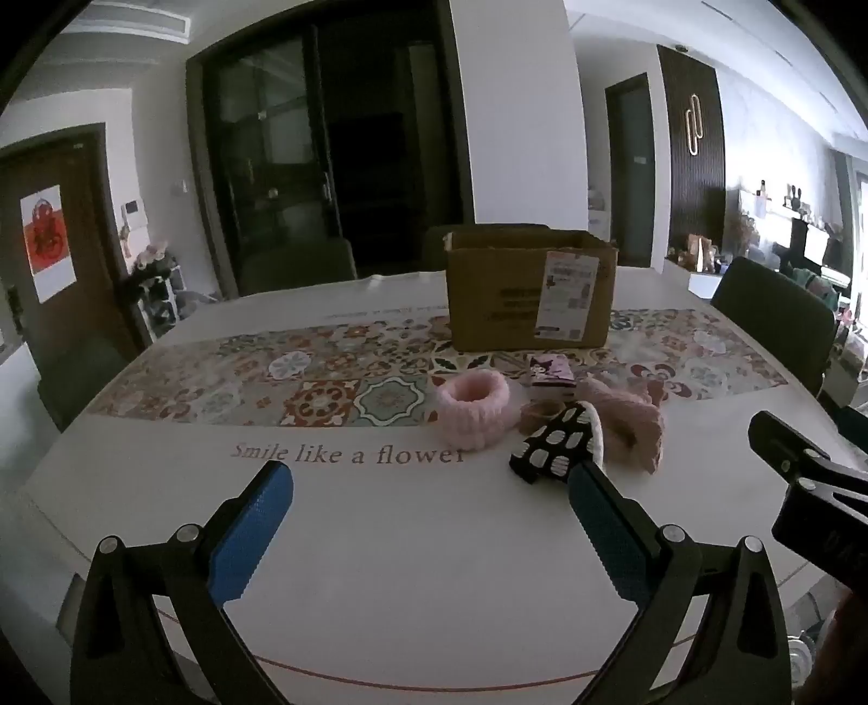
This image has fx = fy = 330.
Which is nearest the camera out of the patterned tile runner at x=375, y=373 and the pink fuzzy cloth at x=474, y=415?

the pink fuzzy cloth

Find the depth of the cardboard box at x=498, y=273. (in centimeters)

40.8 cm

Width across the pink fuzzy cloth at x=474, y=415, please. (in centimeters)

7.2 cm

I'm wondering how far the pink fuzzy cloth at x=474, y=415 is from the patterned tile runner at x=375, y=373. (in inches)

8.0 in

